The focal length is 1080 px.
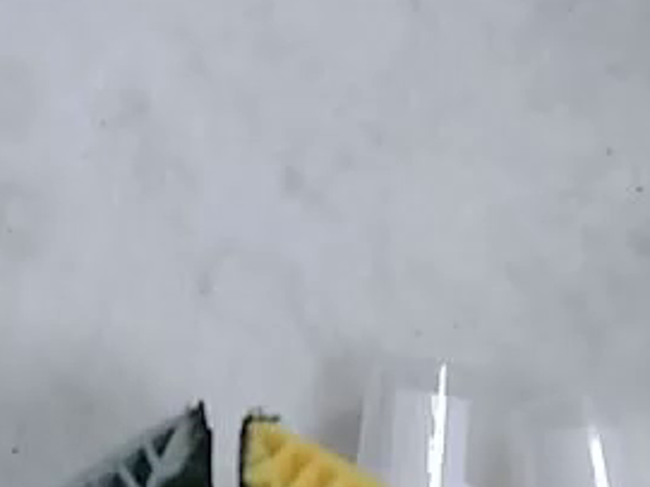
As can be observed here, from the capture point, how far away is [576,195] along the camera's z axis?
0.177 m

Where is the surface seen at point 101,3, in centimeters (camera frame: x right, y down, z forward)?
(-4.2, -4.5, 20.1)

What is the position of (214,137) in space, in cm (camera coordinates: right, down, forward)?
(-1.9, -1.8, 18.7)

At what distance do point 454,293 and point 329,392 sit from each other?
25 mm

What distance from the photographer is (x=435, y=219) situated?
0.582 ft

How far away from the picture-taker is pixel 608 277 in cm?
17.1

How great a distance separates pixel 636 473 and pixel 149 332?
7.7 cm

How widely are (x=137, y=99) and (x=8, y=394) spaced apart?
0.057 m

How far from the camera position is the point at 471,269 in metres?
0.173

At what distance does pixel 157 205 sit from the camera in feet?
0.598

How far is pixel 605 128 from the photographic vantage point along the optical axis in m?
0.182

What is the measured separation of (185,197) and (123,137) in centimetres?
1.7

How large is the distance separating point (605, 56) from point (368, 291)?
0.195 ft

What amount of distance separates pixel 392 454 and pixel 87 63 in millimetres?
90

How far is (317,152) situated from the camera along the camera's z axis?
0.604ft

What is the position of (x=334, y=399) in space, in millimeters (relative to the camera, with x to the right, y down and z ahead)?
(1, 24, 166)

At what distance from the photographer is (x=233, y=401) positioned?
0.552 ft

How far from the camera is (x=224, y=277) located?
0.175 meters
